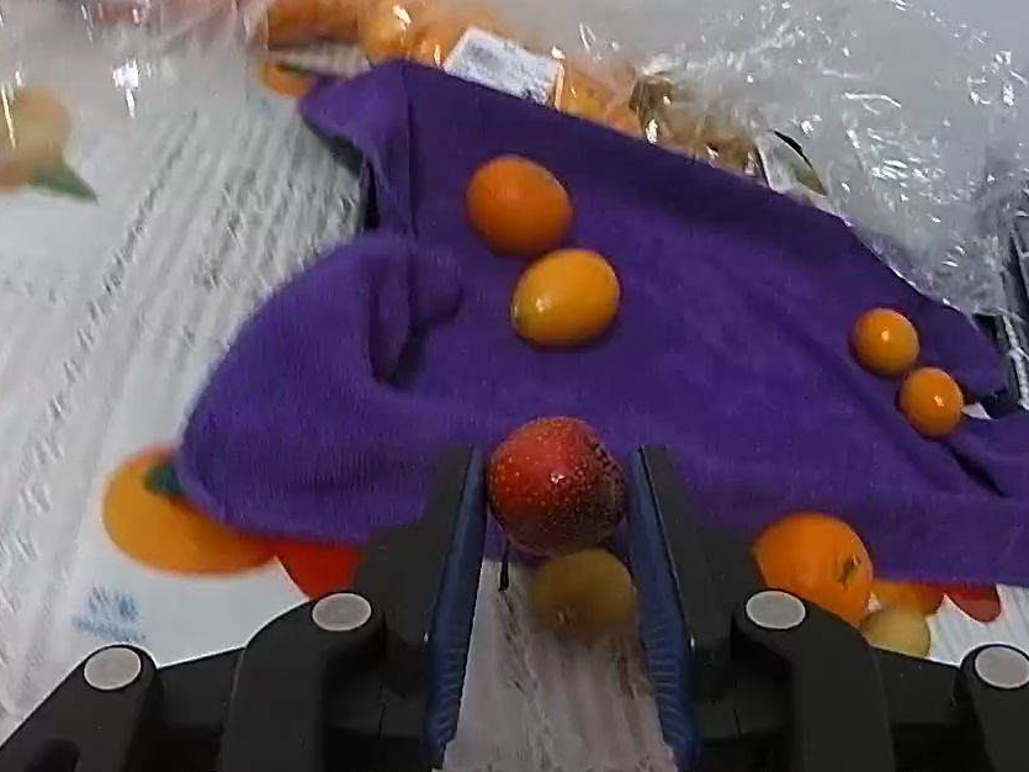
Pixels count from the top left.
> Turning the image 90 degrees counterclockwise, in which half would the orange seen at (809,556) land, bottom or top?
top
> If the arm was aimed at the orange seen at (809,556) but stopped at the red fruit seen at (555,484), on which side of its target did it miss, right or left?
left
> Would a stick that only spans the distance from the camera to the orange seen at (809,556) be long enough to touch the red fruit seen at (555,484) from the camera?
yes
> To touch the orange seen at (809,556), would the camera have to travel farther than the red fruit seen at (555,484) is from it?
yes
